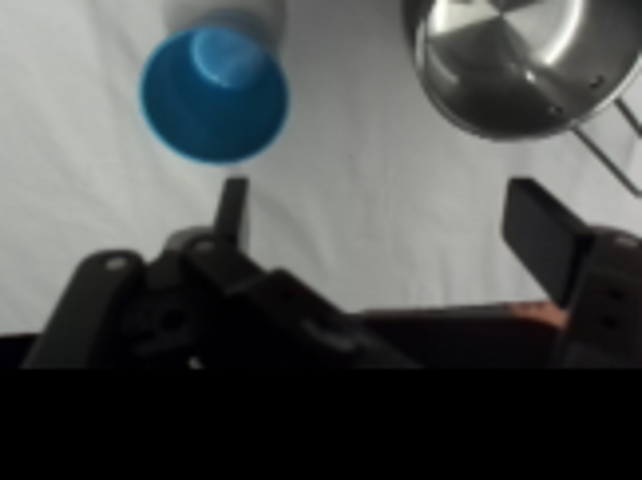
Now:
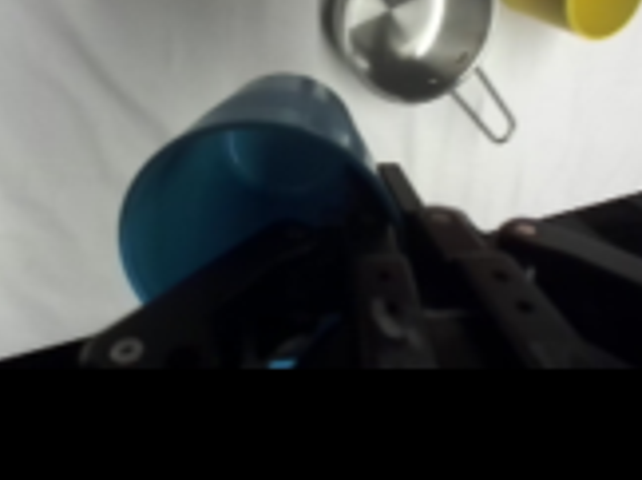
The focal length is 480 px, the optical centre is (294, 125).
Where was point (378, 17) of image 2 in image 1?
[483, 23]
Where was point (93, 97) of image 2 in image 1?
hidden
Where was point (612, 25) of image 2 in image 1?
out of view
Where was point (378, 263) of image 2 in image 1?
on the gripper
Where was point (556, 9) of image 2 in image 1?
out of view
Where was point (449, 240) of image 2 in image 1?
on the gripper
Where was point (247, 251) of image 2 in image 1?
on the gripper
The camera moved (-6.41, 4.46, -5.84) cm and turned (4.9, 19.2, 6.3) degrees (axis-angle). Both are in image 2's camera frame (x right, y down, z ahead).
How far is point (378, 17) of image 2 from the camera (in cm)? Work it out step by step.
Match in image 1: (483, 23)
Lens distortion: small
Without the rotation = (483, 23) rotated by (-4.9, -19.2, -6.3) degrees = (303, 61)
Shift in x = 303 - 378 = -75 px
Pixels from centre = 303 - 294 = 9 px
Depth = (focal length * move right - pixels from centre * move ahead) / shift = (480 * (-6.41) - 9 * (-5.84)) / (-75) = (-3076.8 - (-52.56)) / (-75) = -3024.24 / (-75) = 40.3 cm
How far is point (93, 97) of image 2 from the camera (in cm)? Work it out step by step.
Match in image 1: hidden, so can't triangulate
Depth ~ 35.0 cm
